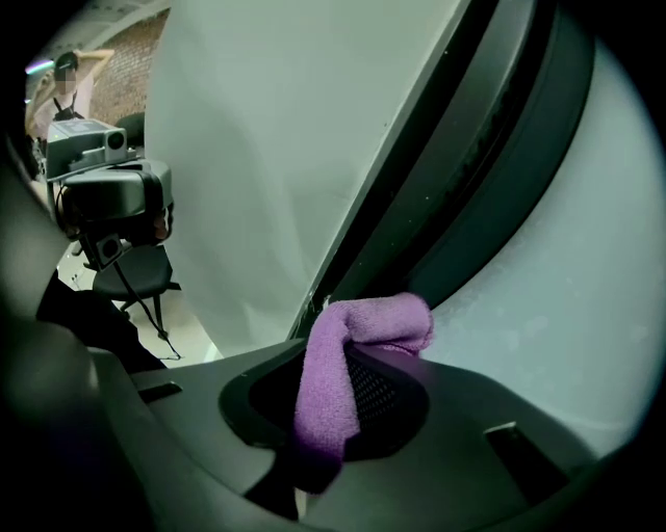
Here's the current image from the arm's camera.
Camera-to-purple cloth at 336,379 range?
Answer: 7.9 centimeters
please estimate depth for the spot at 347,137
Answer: 12.7 centimeters
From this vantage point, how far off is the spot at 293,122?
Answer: 12.2 centimeters
